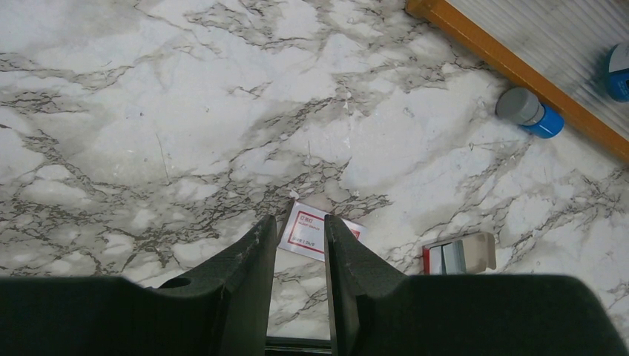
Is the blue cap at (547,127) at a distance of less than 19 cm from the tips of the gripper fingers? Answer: no
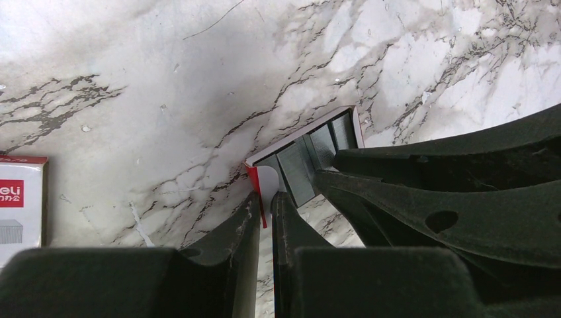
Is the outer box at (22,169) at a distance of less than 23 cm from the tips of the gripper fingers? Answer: yes
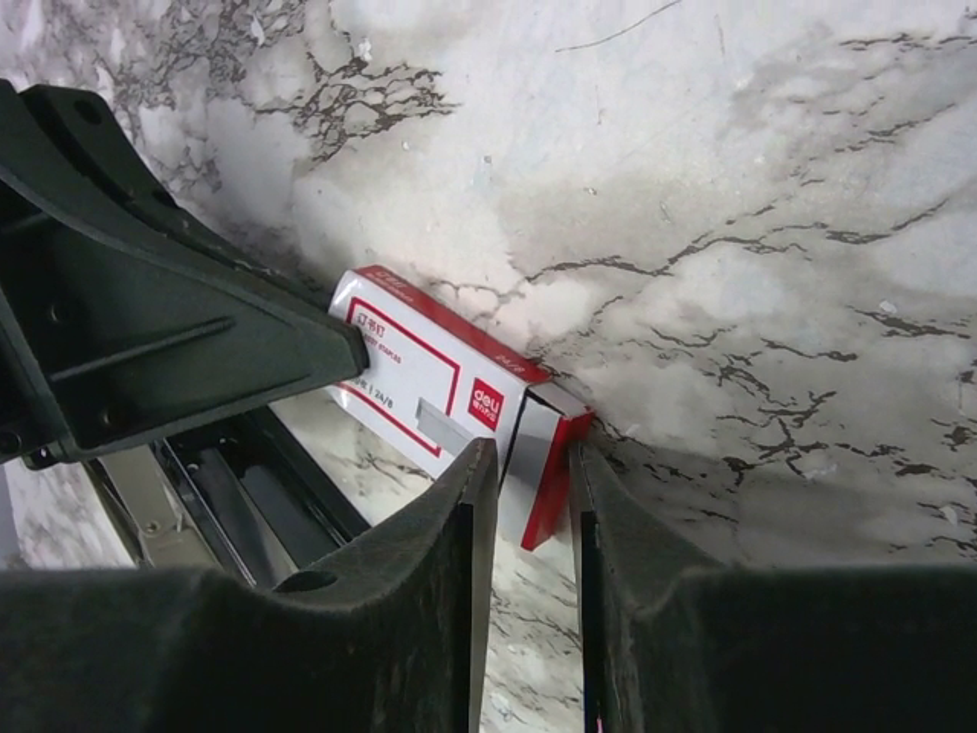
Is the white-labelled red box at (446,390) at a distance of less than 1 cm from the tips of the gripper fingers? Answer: no
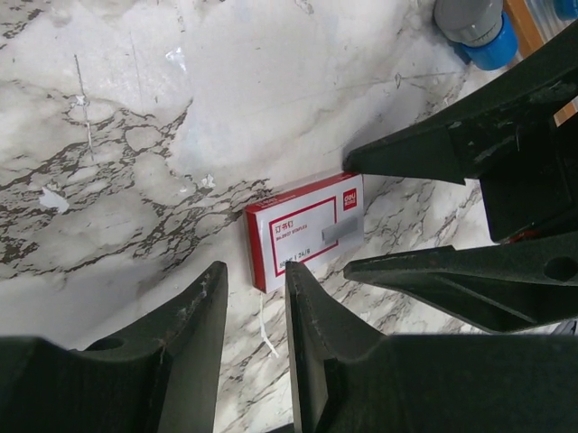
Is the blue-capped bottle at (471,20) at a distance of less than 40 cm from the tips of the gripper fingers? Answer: yes
